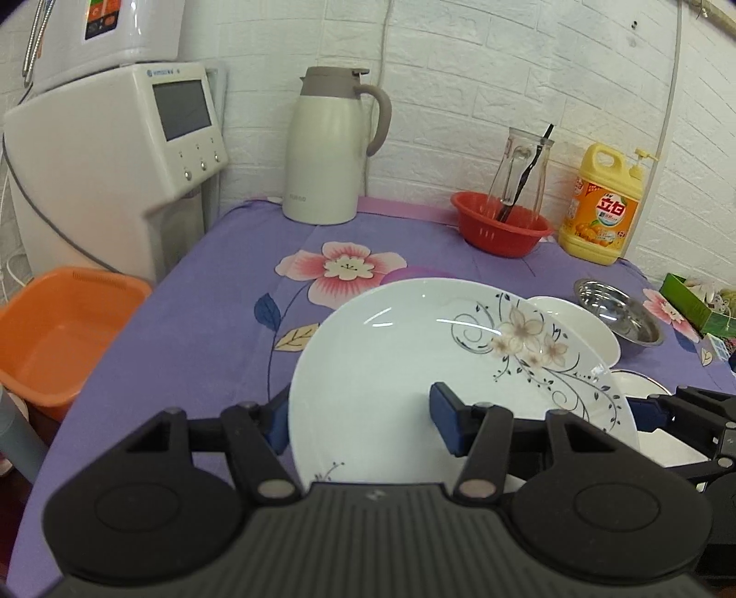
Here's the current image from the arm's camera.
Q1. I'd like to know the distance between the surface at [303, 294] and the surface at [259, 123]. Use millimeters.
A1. 413 mm

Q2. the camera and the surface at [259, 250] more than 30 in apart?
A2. nope

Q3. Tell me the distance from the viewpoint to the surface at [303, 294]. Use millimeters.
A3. 366 mm

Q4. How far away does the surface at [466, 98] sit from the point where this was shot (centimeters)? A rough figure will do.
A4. 54 cm

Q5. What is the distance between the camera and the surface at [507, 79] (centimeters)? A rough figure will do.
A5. 51 cm

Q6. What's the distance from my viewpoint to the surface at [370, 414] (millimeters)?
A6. 152 mm

